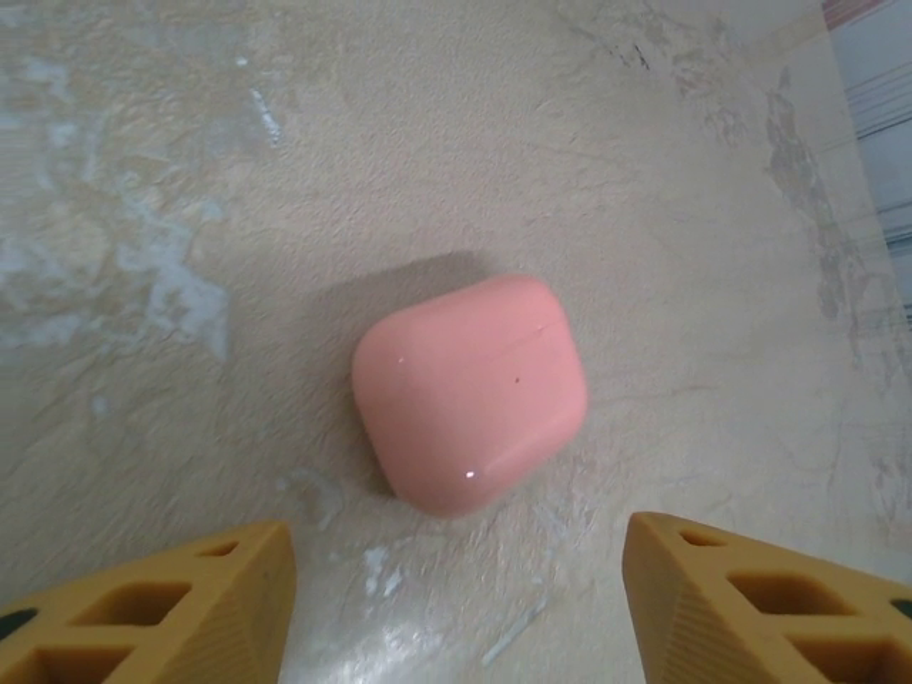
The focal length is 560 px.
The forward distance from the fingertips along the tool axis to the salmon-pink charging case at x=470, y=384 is 1 in.
